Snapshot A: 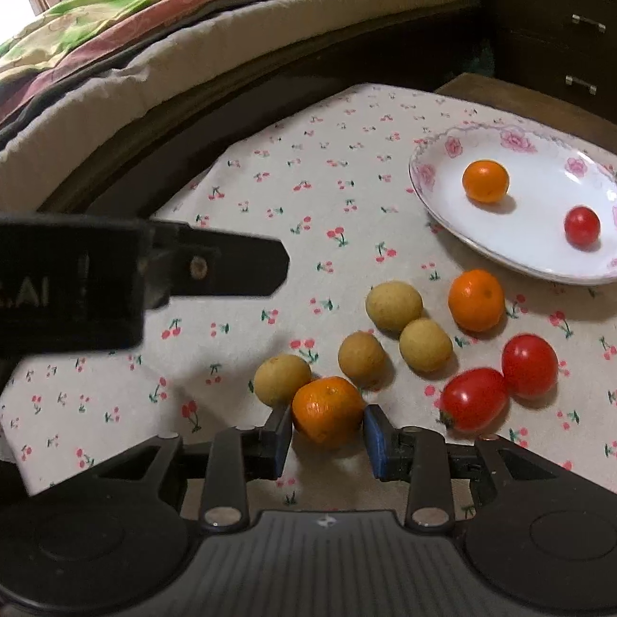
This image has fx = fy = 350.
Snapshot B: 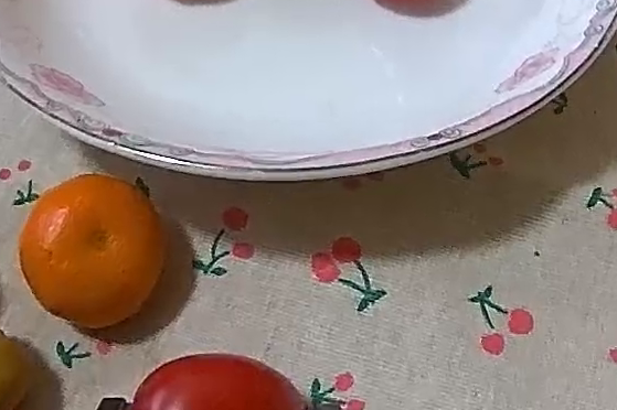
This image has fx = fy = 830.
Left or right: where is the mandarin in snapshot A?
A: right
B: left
A: right
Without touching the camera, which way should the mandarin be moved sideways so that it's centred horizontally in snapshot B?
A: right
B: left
A: right
